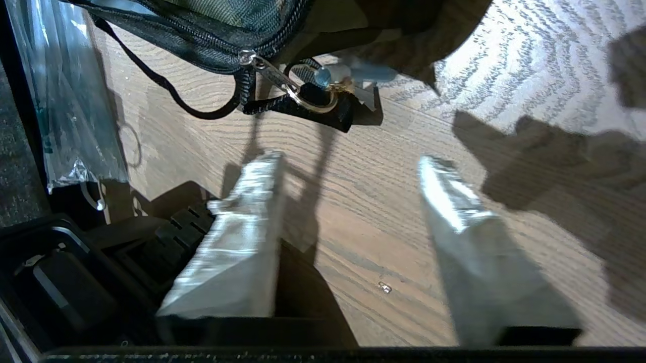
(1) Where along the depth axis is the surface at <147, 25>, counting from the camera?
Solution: Roughly 0.176 meters
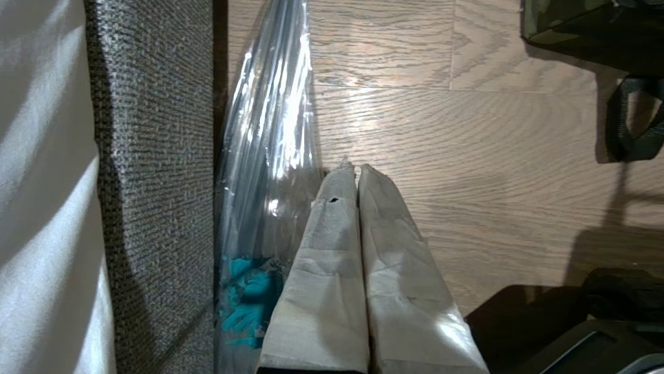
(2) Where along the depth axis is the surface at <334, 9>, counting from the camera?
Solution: Roughly 0.534 meters
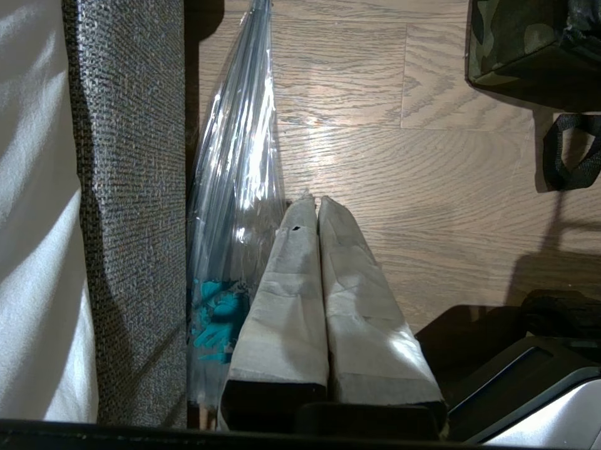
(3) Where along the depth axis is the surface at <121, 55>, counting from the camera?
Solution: Roughly 0.249 meters
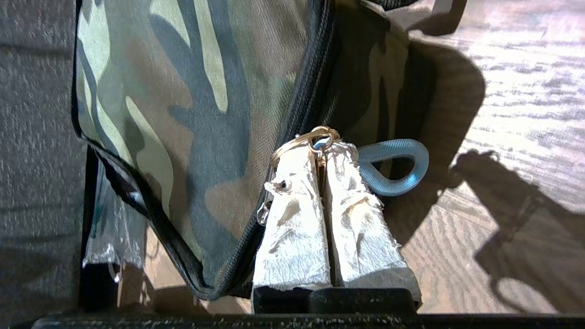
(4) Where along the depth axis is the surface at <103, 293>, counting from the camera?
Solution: Roughly 0.842 meters
